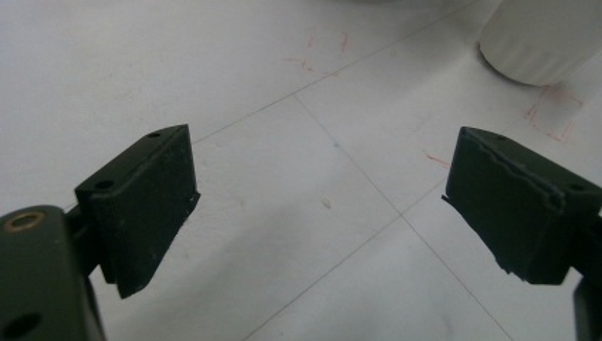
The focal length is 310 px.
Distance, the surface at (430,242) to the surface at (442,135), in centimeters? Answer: Around 6.6 centimeters, point to point.
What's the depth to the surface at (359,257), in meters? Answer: 0.141 meters from the camera.
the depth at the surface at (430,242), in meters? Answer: Its depth is about 0.147 meters.
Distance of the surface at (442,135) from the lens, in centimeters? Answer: I'd say 17.9 centimeters.
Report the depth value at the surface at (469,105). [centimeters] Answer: Approximately 19.3 centimeters.
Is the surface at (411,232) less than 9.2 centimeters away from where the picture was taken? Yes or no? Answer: No
